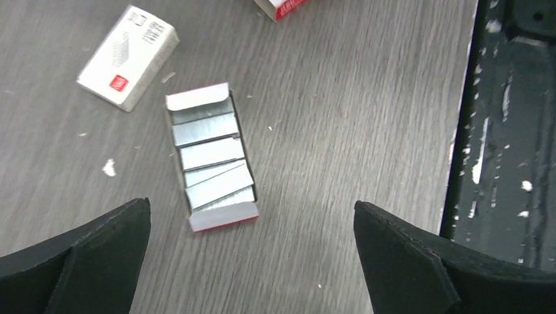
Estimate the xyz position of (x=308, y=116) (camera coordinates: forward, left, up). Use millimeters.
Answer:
(208, -18, 24)

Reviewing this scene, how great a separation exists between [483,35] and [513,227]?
0.390ft

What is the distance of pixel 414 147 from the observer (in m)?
0.207

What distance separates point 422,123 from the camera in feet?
0.691

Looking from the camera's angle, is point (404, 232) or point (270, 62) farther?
point (270, 62)

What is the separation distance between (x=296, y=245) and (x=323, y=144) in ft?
0.198

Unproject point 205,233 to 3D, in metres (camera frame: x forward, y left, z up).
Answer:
(0.189, 0.041, -0.043)

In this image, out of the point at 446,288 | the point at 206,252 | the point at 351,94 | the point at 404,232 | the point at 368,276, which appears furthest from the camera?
the point at 351,94

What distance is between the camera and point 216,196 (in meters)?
0.183

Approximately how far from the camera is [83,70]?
20.8 cm

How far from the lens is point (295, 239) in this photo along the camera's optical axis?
0.191m

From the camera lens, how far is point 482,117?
0.213m

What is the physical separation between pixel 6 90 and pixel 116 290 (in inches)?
6.70

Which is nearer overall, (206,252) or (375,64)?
(206,252)

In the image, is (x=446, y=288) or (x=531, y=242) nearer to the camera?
(x=446, y=288)

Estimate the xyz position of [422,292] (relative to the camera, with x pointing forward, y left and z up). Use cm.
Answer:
(9.0, -3.7, -3.5)

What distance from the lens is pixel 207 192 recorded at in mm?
183

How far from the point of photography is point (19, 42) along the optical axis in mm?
210

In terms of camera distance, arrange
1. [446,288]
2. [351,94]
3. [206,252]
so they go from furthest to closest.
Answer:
[351,94]
[206,252]
[446,288]

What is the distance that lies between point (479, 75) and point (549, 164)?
0.065m

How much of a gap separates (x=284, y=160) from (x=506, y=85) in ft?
0.471

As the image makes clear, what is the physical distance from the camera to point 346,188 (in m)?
0.199

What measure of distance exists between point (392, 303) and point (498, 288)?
5.1 cm
